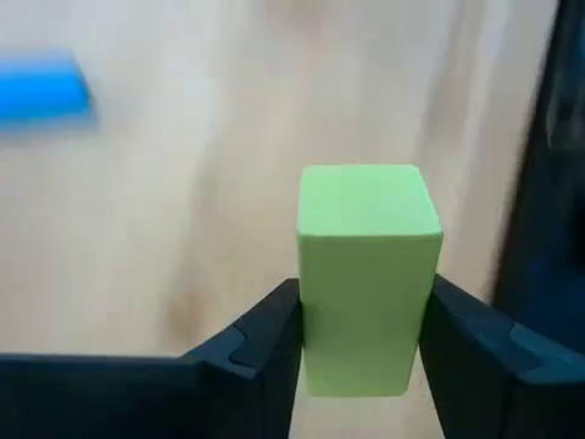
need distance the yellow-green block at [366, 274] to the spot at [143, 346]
20.6 cm

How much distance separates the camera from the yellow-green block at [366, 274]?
8.2 cm

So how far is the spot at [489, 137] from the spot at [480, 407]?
29.0 cm

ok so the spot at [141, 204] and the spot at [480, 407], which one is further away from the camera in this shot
the spot at [141, 204]

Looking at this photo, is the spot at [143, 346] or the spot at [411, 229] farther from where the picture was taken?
the spot at [143, 346]

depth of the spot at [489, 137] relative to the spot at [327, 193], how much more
22.0 cm

